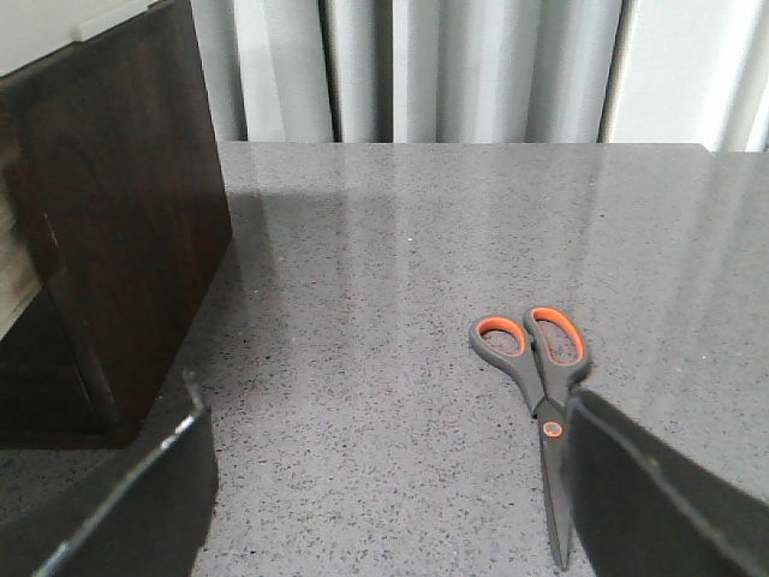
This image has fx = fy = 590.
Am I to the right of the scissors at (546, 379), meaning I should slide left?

no

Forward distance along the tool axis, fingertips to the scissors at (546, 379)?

approximately 22.7cm

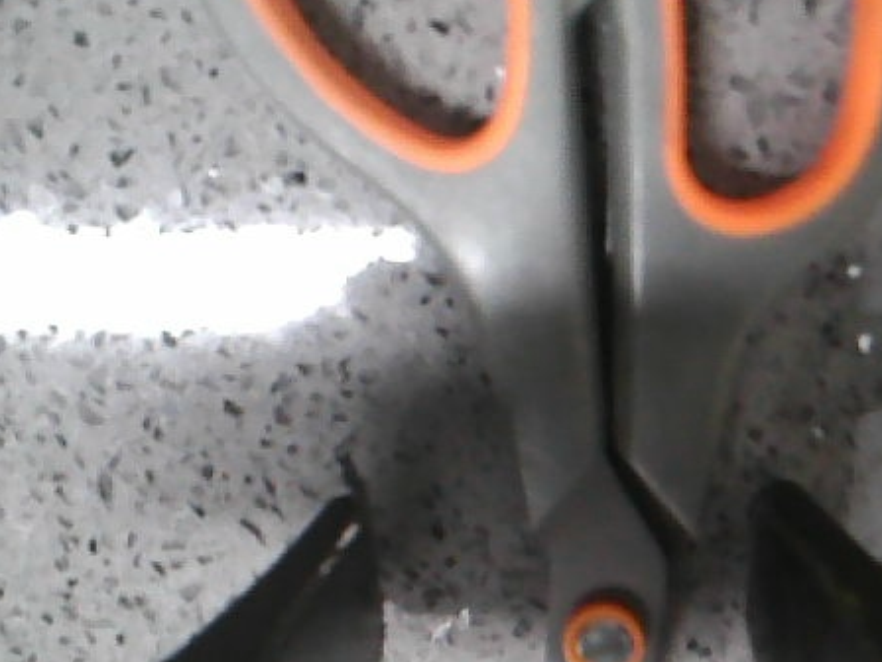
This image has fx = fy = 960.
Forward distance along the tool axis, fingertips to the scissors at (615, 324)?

approximately 0.7cm

